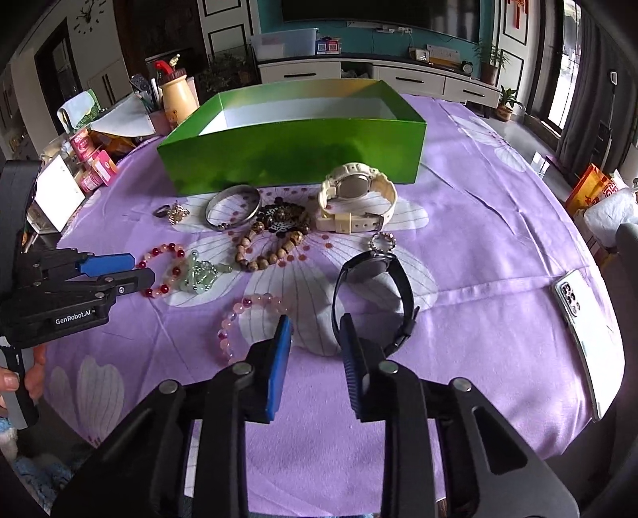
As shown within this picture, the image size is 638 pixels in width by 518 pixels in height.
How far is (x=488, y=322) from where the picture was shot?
147mm

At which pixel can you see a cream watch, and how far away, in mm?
(357, 197), 234 mm

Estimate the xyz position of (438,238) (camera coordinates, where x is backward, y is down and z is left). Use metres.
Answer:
(-0.197, -0.018, -0.109)

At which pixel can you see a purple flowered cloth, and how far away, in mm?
[499,255], 181 mm

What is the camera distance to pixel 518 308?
0.488 ft

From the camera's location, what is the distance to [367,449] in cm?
10.7

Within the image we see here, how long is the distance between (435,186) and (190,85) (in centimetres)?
60.3

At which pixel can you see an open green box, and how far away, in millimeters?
(295, 159), 224 millimeters

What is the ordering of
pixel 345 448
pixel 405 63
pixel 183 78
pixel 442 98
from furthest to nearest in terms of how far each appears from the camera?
pixel 442 98 → pixel 405 63 → pixel 183 78 → pixel 345 448

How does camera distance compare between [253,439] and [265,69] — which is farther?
[265,69]

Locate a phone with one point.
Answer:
[582, 323]

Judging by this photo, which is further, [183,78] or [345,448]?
[183,78]

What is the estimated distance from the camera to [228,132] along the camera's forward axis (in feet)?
0.643

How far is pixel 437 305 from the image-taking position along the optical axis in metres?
0.161

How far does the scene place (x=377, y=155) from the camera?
0.713 ft

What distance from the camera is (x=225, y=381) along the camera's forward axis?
0.226ft

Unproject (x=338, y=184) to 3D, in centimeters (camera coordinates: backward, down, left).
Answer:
(-20.9, -6.6, -2.0)

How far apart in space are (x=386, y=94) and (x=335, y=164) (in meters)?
0.185

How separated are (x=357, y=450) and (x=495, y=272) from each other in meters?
0.177

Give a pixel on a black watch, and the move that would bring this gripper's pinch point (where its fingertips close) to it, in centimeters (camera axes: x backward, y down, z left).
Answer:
[373, 293], offset (-4.1, -1.2, -4.0)

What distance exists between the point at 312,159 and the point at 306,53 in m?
1.787

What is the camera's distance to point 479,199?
0.229 metres
